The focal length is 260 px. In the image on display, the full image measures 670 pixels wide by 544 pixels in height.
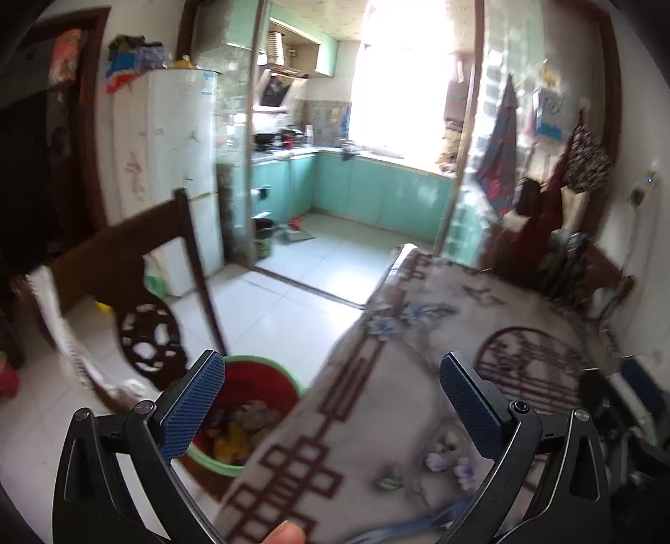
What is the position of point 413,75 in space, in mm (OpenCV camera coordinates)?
(958, -2300, 2199)

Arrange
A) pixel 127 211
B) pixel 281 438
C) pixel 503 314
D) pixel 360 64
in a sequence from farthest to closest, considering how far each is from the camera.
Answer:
pixel 360 64 > pixel 127 211 > pixel 503 314 > pixel 281 438

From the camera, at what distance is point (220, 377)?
10.3 centimetres

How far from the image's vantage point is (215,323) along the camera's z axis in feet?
1.97

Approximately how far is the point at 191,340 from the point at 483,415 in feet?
4.89

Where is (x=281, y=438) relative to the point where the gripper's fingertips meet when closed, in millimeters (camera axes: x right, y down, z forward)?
(-63, 178, 150)

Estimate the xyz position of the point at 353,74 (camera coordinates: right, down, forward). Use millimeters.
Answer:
(285, -2473, 2462)

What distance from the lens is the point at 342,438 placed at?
0.946 feet

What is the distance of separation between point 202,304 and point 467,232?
1.18 metres

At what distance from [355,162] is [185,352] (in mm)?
2509

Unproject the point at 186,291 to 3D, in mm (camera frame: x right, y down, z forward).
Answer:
(-996, 111, 1575)

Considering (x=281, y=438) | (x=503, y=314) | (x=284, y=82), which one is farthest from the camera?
(x=284, y=82)

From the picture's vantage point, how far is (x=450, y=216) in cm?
113.7

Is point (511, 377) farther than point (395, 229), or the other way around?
point (395, 229)

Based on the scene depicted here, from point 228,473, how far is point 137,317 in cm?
33.6

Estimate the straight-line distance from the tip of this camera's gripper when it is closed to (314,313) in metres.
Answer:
1.45

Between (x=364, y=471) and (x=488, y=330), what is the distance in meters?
0.41

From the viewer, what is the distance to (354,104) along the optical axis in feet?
8.76

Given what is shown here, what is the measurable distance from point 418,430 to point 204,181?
1673 millimetres

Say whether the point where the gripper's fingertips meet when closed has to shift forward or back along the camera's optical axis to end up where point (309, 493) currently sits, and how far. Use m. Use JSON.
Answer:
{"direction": "forward", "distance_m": 0.088}

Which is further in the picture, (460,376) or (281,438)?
(281,438)

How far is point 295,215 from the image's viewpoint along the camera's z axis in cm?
269.4

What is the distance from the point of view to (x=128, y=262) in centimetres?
37.4

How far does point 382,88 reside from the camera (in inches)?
95.65

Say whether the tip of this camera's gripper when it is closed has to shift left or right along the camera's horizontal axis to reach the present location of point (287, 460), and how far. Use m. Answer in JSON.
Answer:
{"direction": "left", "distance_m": 0.052}

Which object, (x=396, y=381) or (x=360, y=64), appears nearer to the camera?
(x=396, y=381)

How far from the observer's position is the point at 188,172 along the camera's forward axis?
1.27m
